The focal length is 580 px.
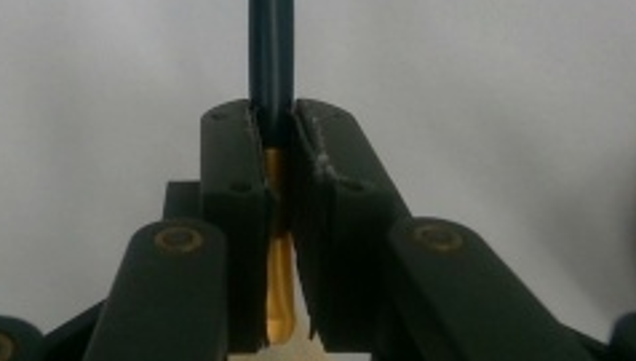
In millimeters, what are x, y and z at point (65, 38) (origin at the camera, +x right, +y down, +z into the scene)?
(-63, -35, 137)

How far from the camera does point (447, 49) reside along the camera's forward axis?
0.149 meters

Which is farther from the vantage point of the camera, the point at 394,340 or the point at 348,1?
the point at 348,1

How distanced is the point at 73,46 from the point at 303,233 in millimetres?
88

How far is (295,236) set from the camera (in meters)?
0.092

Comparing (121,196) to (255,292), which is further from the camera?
(121,196)

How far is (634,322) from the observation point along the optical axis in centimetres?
6.8

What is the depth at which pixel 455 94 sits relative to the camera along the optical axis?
0.150 metres

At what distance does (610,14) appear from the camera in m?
0.153

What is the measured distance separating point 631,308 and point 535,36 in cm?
7.3

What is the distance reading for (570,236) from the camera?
15.7cm

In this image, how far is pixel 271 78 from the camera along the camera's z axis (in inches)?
3.63

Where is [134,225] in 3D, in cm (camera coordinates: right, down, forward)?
(-4.7, 1.2, 14.3)

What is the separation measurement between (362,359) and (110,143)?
84mm

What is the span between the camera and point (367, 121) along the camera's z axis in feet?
0.485

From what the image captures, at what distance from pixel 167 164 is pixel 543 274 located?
0.326 ft

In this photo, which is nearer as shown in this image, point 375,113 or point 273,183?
point 273,183

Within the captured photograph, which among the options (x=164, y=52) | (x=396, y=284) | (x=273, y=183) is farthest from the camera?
(x=164, y=52)

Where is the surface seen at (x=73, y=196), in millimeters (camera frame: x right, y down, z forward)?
(-62, 4, 140)

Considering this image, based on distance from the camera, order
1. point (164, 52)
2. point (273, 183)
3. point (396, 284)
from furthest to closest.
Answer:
point (164, 52) → point (273, 183) → point (396, 284)

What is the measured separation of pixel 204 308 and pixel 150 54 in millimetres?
96

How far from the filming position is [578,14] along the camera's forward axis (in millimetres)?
152

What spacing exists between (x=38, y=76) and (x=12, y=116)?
0.040ft
